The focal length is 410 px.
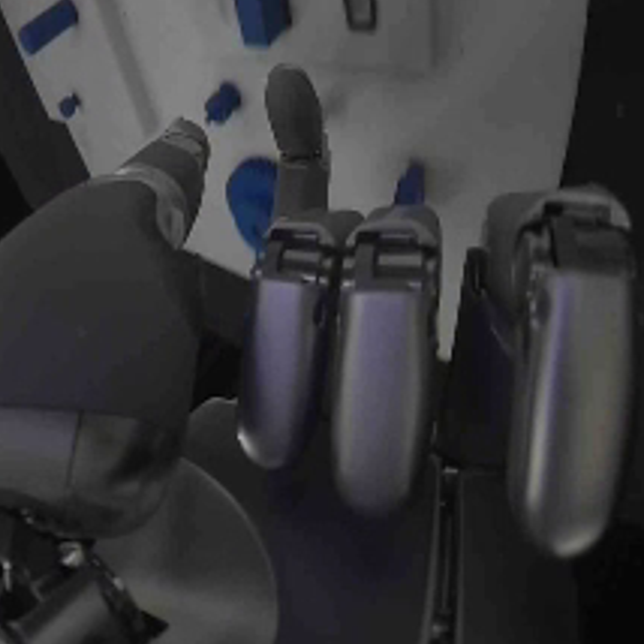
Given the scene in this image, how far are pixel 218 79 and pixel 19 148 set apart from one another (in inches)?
17.56

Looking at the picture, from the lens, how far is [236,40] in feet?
0.521

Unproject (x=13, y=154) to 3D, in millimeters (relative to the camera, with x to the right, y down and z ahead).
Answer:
(-456, -176, 465)

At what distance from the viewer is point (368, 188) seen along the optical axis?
0.648 feet

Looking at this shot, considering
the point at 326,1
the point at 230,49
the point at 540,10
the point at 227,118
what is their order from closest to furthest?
the point at 540,10
the point at 326,1
the point at 230,49
the point at 227,118

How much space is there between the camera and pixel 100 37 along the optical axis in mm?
187

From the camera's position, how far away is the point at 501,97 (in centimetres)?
13.6

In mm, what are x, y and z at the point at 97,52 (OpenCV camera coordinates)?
(-137, -129, 199)

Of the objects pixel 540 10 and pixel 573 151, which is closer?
pixel 540 10

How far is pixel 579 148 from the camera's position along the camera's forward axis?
0.139 meters

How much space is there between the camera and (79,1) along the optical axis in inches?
6.82

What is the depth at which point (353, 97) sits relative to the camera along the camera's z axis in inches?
6.49

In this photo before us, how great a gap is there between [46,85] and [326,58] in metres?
0.259

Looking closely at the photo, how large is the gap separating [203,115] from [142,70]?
49 mm

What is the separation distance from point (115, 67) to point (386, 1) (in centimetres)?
17.3

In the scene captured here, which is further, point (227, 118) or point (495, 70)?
point (227, 118)

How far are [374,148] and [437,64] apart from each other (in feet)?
0.158

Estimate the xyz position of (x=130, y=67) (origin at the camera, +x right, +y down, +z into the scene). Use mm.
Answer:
(-116, -122, 207)

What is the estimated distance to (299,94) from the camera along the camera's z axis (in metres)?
0.113

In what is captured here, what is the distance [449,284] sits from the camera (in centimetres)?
21.4

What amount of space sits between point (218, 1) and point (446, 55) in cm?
9.8

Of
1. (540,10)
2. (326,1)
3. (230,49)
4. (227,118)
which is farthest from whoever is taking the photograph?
(227,118)

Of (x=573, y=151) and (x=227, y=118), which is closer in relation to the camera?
(x=573, y=151)
